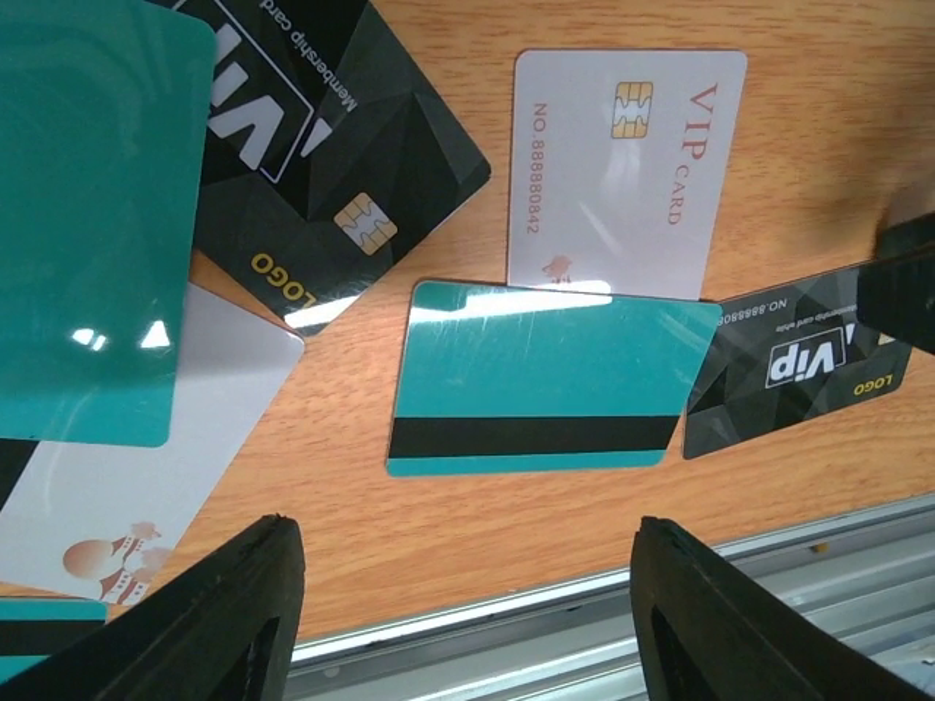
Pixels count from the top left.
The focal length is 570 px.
Relative to the end effector, the black VIP card at pixel [339, 156] falls on the left.
Relative to the end effector, the white VIP card at pixel [621, 132] falls on the right.
Relative to the end effector, the teal card at pixel [105, 79] falls on the left.
